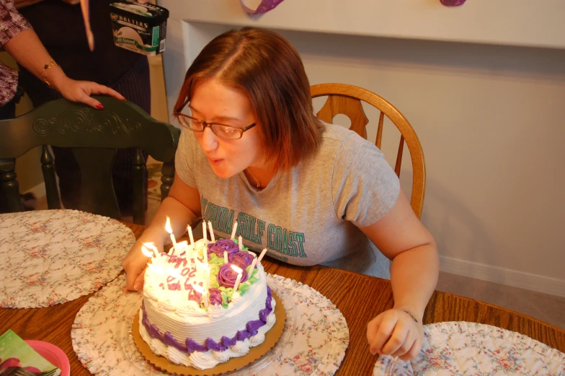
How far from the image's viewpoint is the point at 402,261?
1013 millimetres

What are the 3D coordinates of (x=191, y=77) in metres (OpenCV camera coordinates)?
(-0.18, -0.22, 0.99)

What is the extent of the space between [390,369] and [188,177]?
2.23 ft

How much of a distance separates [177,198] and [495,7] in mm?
1241

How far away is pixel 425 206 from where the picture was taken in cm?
228

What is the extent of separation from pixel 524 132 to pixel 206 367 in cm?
171

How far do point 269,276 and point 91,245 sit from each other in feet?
1.42

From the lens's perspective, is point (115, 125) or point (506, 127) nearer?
point (115, 125)

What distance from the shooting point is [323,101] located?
2.27m

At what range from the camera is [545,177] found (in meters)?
2.06

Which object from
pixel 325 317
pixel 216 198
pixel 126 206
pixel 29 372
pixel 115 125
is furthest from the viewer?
pixel 126 206

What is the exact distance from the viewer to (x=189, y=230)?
104 centimetres

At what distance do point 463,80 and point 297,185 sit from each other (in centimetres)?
125

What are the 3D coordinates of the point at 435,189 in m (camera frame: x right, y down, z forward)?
(0.69, 0.01, 2.24)

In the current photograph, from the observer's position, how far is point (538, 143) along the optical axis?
2018 millimetres

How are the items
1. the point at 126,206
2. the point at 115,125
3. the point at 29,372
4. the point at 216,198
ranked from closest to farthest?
the point at 29,372
the point at 216,198
the point at 115,125
the point at 126,206

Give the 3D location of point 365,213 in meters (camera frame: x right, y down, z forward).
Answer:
(0.17, 0.05, 1.03)

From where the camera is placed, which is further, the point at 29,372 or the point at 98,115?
the point at 98,115

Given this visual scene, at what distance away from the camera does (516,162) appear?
207cm

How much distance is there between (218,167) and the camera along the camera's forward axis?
0.98 m

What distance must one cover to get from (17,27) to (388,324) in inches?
54.4

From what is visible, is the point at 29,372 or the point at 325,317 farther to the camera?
the point at 325,317

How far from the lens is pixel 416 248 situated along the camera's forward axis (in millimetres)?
1029
